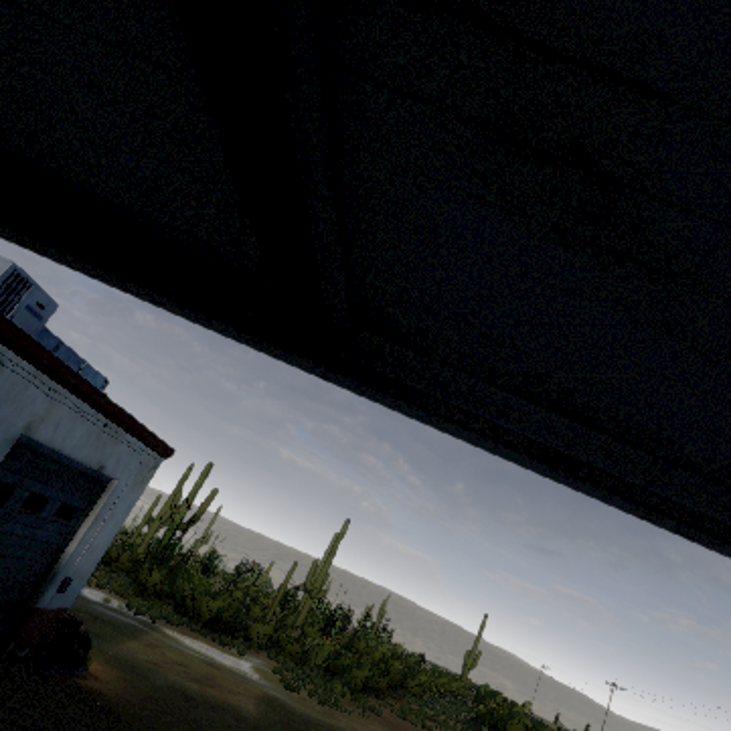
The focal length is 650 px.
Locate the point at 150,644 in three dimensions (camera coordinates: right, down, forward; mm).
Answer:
(-6412, 8602, 22253)

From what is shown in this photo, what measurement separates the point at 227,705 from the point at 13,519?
8839 mm

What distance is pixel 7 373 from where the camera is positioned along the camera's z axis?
9137 millimetres

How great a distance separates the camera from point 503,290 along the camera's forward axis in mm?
2547

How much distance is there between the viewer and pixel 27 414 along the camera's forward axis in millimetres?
9908

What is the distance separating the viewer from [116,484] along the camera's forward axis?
1341 centimetres

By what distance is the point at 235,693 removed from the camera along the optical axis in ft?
64.2

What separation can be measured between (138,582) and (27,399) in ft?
93.7

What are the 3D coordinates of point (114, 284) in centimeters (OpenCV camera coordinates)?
(-138, -48, 392)

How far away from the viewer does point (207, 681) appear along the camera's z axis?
64.8 ft

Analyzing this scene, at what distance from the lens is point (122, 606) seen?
29.2 meters

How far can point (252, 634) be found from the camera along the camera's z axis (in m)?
35.2

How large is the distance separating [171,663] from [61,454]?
11446 millimetres

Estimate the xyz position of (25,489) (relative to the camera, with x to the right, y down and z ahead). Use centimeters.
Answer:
(-505, 182, 1105)

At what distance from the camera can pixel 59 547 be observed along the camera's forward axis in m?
12.9
